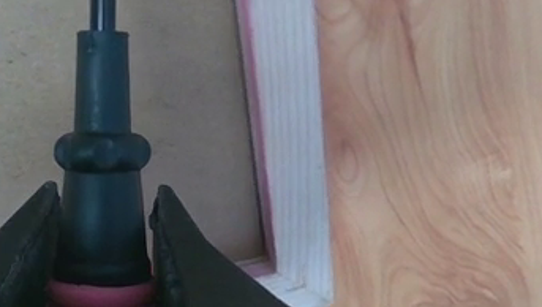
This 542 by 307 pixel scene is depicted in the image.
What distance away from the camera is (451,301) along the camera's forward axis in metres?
0.220

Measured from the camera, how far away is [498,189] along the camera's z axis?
207mm

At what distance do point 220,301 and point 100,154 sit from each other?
0.117 ft

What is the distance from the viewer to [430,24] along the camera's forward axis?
17.8cm

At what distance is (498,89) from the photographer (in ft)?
0.632

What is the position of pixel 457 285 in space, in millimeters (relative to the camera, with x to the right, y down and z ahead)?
(53, 39, 218)

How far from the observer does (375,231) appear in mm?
200

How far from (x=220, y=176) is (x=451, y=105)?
6.7 cm

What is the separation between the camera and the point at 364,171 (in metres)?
0.191

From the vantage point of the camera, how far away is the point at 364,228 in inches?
7.82

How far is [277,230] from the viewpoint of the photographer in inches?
6.56

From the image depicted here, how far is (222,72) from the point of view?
15.3 centimetres

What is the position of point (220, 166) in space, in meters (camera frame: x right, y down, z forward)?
(-0.013, 0.003, 0.163)

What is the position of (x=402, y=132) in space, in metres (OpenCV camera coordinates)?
(0.033, -0.006, 0.189)

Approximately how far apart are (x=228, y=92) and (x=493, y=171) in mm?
87
